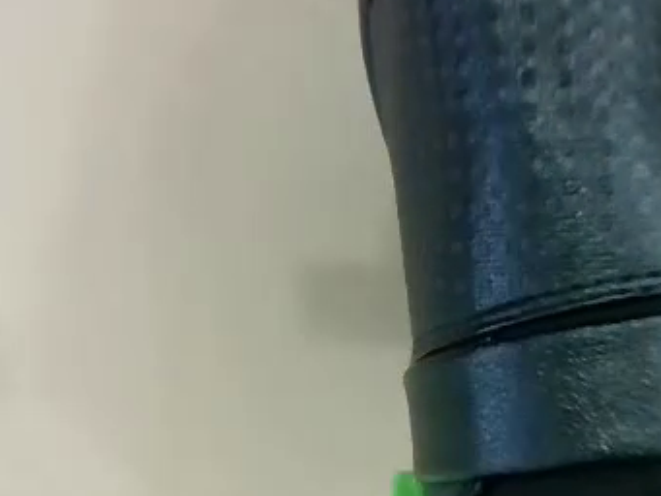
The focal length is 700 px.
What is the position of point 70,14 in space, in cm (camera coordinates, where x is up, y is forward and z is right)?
(8.2, 22.8, -9.2)

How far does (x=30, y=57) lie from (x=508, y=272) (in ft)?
0.683

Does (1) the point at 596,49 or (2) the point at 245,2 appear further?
(2) the point at 245,2

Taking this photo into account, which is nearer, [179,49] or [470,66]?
[470,66]

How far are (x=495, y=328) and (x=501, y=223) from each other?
1.4 cm

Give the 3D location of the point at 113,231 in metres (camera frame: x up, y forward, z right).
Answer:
(0.007, 0.254, -0.080)

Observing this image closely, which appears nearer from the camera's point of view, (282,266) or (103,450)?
(282,266)

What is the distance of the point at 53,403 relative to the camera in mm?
286

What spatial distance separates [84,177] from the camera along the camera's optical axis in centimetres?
24.8

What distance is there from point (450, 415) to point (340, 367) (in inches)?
6.49

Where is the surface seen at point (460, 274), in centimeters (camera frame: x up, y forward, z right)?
(-0.4, 9.9, 1.8)

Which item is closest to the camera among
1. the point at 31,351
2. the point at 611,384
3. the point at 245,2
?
the point at 611,384

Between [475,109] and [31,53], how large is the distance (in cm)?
19.5

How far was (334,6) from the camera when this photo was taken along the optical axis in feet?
0.710

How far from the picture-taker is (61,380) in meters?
0.281

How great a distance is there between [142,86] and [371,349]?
0.125 m

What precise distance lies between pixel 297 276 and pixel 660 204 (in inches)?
6.75

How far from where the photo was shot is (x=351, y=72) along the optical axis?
223 mm

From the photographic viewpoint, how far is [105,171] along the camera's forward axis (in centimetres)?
24.6

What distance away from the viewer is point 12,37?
233 millimetres

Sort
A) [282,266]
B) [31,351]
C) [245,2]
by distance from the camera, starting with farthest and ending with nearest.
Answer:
1. [31,351]
2. [282,266]
3. [245,2]

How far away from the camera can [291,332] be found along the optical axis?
258 millimetres

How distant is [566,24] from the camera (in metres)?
0.092
